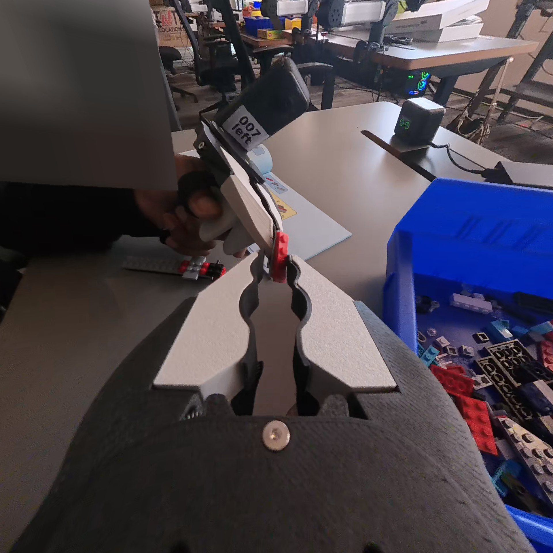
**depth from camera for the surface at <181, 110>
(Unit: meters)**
Estimated at 2.987 meters.

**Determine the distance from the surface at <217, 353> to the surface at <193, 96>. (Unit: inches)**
Best guess: 170.2 inches.

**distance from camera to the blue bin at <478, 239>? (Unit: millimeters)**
Somewhere near 214 millimeters.

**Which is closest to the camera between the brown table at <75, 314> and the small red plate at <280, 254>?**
The small red plate, by the look of it.

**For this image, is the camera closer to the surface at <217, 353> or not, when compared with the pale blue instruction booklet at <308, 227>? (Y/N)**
Y

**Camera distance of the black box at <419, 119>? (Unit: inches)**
It's 16.9 inches away.

